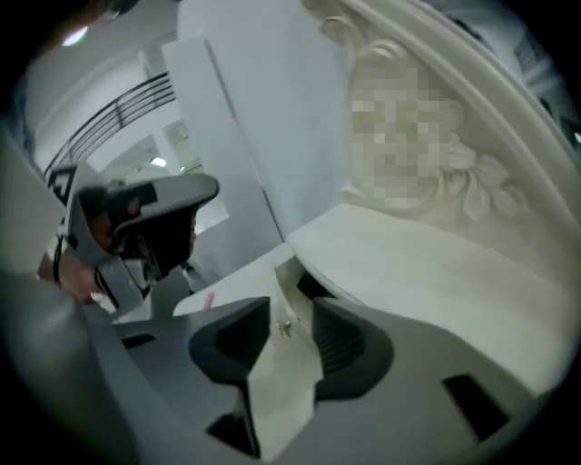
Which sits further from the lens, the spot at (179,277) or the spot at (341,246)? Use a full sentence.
Between the spot at (341,246) and the spot at (179,277), the more distant from the lens is the spot at (179,277).
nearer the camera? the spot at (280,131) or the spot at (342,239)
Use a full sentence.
Of the spot at (280,131) and the spot at (342,239), the lower depth value goes to the spot at (342,239).
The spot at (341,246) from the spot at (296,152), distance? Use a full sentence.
The distance of the spot at (341,246) from the spot at (296,152) is about 30.8 cm.
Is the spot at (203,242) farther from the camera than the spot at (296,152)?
Yes
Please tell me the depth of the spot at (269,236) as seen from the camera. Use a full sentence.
As far as I can tell, the spot at (269,236) is 88.7 cm from the camera.
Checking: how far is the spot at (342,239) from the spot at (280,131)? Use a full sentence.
The distance separating the spot at (342,239) and the spot at (280,131) is roughly 37.1 cm.
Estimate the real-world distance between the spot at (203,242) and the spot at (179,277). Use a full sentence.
A string stretched from the spot at (203,242) to the spot at (179,277) would measure 22.8 cm.
